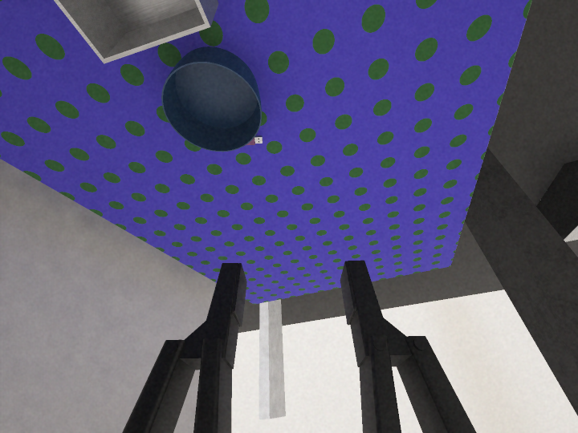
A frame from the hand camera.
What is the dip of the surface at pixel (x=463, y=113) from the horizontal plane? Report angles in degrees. Approximately 0 degrees.
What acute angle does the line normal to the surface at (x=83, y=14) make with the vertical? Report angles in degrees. Approximately 90 degrees.
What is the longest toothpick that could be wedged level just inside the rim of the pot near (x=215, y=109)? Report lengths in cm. Approximately 11.5 cm.
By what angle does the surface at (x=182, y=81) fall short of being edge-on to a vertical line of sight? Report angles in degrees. Approximately 90 degrees.
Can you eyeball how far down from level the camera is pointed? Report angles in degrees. Approximately 36 degrees.
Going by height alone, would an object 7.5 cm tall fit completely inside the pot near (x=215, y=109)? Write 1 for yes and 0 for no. 0
